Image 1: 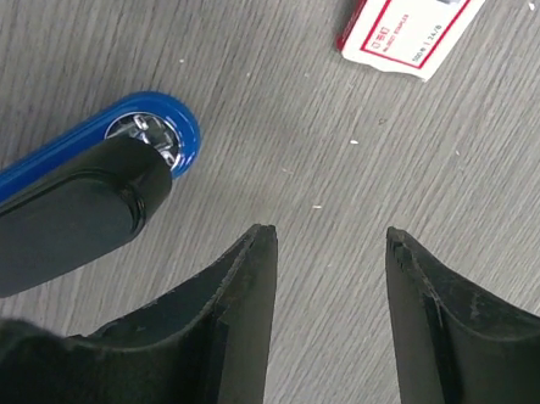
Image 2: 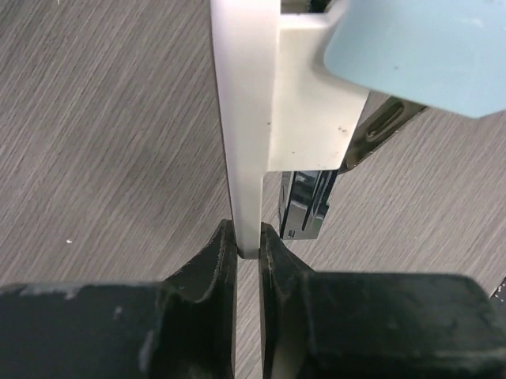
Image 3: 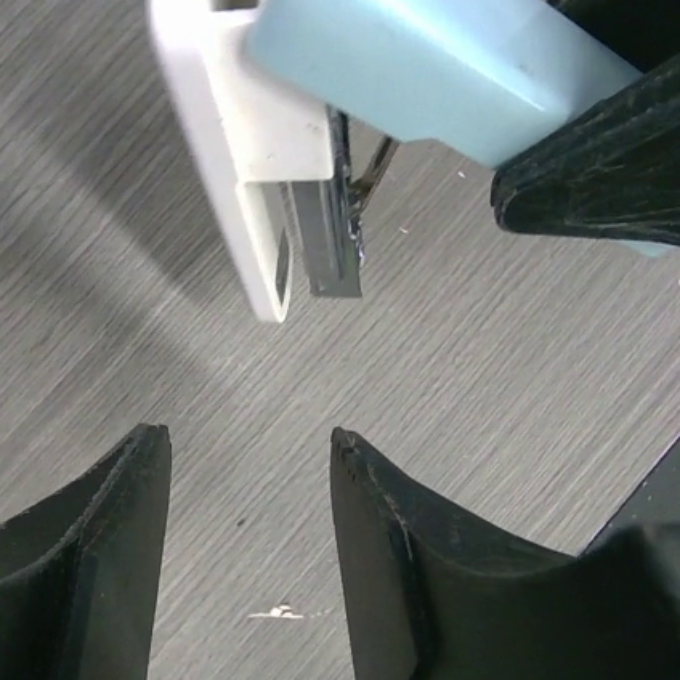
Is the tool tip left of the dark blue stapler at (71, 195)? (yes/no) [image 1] no
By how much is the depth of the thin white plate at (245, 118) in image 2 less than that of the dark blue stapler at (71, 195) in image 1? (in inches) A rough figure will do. 3 in
